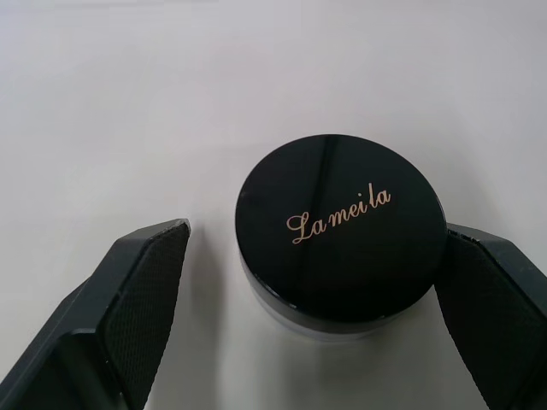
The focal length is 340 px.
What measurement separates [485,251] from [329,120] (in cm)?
8.2

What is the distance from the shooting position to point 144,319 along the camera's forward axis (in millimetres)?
67

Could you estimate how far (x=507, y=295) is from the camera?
2.44 inches

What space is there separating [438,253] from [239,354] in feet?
0.188

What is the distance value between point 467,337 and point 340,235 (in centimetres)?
3.6

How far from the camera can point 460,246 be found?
7.7 centimetres

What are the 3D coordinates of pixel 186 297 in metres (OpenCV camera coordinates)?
(-0.024, 0.028, 0.100)

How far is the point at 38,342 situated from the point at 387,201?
0.074m

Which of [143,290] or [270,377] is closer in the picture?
[143,290]

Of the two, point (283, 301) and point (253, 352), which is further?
point (253, 352)

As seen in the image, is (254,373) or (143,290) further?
(254,373)

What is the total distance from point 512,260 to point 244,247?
2.17 inches

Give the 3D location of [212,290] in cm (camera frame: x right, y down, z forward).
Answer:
(-1.7, 2.7, 10.0)

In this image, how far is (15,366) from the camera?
0.052 metres

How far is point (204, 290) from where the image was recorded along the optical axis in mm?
100

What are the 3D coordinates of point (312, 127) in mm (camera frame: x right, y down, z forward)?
(17, -29, 134)

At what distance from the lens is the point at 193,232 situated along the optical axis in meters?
0.109

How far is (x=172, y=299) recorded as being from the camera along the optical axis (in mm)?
83

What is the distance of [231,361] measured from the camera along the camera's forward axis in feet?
0.298

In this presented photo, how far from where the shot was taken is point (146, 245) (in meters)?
0.072

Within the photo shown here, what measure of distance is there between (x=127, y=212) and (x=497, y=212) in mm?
124
